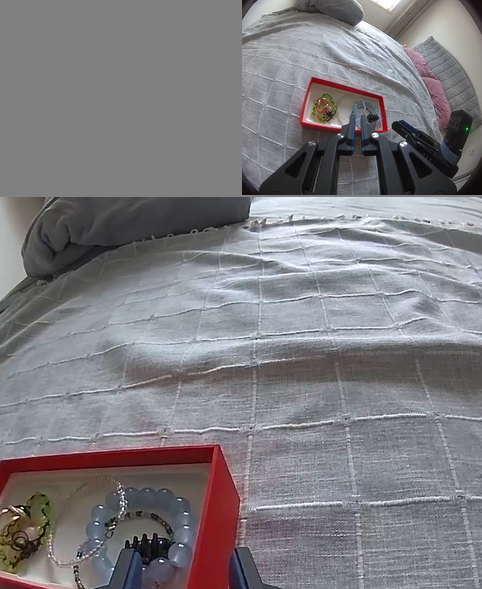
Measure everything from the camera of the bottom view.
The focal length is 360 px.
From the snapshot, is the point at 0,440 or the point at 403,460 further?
the point at 0,440

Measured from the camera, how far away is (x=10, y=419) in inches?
14.46

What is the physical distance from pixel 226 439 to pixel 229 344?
0.396 ft

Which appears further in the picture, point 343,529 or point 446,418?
point 446,418

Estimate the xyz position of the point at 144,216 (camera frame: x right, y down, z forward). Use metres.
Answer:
(-0.195, -0.407, 0.713)

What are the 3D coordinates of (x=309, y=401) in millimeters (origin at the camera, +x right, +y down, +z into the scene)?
(55, 6, 281)

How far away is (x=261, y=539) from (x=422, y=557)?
0.100 meters

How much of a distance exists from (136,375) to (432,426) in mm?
280

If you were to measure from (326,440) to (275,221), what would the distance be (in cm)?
62.6

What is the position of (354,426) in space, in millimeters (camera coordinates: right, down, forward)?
(84, 22, 254)

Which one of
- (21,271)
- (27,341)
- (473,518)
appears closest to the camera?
(473,518)

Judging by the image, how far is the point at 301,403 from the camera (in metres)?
0.281

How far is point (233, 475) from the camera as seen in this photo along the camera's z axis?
24.3cm

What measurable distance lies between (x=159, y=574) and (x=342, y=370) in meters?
0.221

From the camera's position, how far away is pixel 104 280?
0.660m

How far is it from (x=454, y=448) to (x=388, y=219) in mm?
575

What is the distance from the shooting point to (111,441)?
11.59 inches

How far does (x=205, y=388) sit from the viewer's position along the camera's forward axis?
0.318m

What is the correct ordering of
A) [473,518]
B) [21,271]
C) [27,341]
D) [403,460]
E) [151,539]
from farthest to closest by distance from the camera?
[21,271]
[27,341]
[403,460]
[473,518]
[151,539]

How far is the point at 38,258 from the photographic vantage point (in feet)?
2.419

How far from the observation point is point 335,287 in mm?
415

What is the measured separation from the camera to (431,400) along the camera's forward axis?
0.258m
